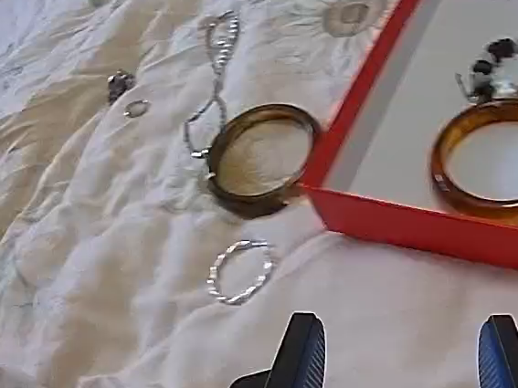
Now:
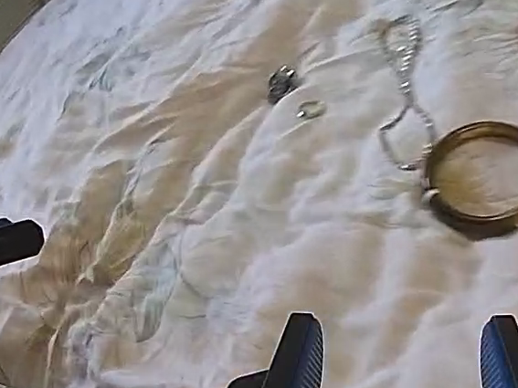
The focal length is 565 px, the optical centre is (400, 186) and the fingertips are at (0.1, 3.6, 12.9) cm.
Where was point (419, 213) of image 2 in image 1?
[200, 197]
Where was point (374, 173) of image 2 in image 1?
[174, 163]
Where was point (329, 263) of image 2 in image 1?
[124, 249]
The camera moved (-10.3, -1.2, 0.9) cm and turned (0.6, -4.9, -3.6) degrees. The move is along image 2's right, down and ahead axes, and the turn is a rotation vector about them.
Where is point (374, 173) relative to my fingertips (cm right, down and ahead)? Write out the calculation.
Match in image 1: (174, 163)
Lens distortion: too large to triangulate
Depth by eye ≈ 36.3 cm
Right of the camera = (x - centre x) × depth / focal length = (374 - 400) × 36.3 / 565 = -1.7 cm
Down from the camera = (y - centre y) × depth / focal length = (173 - 186) × 36.3 / 565 = -0.8 cm
From the fingertips = (right, down, depth) - fingertips = (-1.7, -0.8, 36.3) - (0.1, 3.6, 12.9) = (-1.8, -4.4, 23.4) cm
Would the fingertips close on that exact spot? no
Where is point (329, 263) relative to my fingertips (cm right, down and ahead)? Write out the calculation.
Match in image 1: (124, 249)
Lens distortion: too large to triangulate
Depth by eye ≈ 32.3 cm
Right of the camera = (x - centre x) × depth / focal length = (329 - 400) × 32.3 / 565 = -4.1 cm
Down from the camera = (y - centre y) × depth / focal length = (263 - 186) × 32.3 / 565 = 4.4 cm
From the fingertips = (right, down, depth) - fingertips = (-4.1, 4.4, 32.3) - (0.1, 3.6, 12.9) = (-4.2, 0.8, 19.4) cm
Would the fingertips close on that exact spot? no
